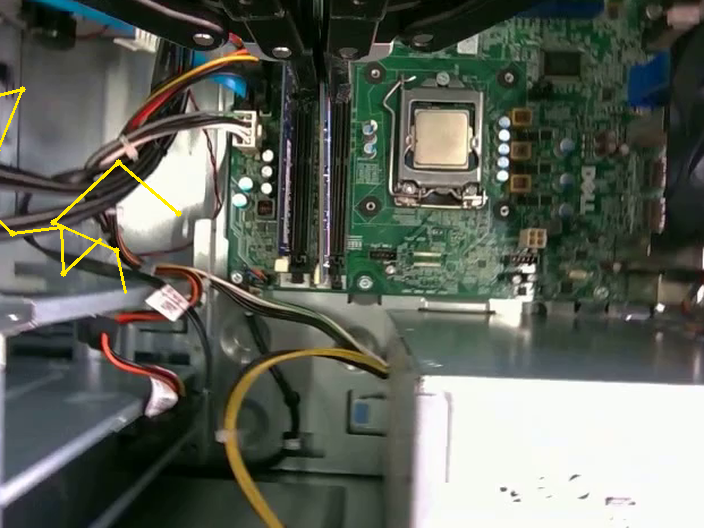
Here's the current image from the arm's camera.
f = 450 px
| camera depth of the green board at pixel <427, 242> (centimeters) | 25.3 |
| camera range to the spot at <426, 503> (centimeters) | 11.2 |
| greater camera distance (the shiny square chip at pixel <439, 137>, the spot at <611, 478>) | shiny square chip at pixel <439, 137> |
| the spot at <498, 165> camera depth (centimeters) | 24.3 |
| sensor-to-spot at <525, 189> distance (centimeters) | 24.3 |
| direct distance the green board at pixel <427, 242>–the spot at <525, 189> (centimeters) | 5.9 |
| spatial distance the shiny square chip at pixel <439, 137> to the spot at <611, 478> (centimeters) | 18.3 |
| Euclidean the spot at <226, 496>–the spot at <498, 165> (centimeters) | 22.7 |
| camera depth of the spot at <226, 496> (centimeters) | 23.3 |
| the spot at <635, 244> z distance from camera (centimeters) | 24.9 |
